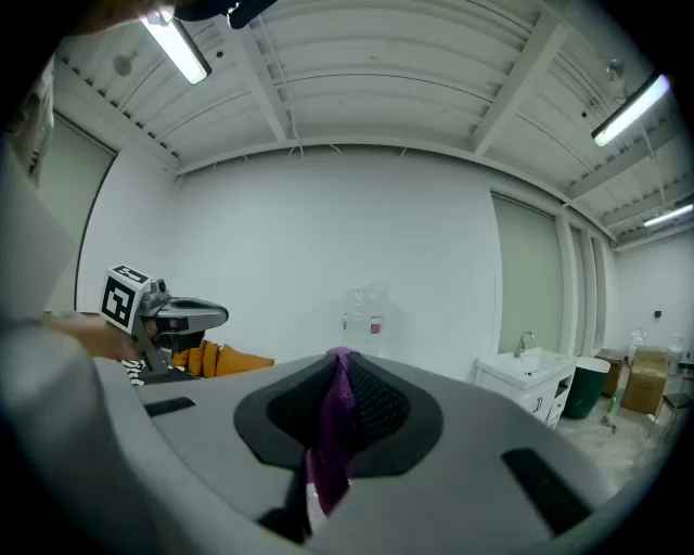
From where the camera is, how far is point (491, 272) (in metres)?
1.269

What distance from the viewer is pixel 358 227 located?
135.3cm

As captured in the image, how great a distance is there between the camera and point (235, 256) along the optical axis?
132.7 cm

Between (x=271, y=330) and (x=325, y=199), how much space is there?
121.3 cm

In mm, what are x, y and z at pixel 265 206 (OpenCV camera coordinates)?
(-804, -659, 1399)

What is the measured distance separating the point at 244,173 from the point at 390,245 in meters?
1.754

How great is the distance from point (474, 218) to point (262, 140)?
2.314 meters

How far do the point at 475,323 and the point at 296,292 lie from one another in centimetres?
155.6

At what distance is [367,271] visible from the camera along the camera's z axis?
129.2 cm

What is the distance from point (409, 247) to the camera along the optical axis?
1318 millimetres

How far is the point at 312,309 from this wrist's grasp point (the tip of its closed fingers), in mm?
1194

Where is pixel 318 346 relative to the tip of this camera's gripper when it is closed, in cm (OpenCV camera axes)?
(-23.5, 49.7, 109.4)

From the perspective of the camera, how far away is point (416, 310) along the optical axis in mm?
1237

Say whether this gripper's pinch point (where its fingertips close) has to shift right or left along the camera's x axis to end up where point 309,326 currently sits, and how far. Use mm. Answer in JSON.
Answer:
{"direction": "left", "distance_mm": 303}

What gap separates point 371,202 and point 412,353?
4.364ft

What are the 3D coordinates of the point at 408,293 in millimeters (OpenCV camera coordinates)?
(468, 142, 1260)

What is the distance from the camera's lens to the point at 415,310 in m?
1.237

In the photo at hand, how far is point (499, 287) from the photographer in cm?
124.4

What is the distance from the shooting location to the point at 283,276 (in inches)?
50.86

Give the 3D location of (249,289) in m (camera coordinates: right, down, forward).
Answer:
(-0.852, 0.125, 1.278)

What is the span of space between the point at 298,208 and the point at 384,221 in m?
0.772

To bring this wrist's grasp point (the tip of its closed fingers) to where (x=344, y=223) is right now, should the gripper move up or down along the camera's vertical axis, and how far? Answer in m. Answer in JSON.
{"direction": "up", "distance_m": 0.493}
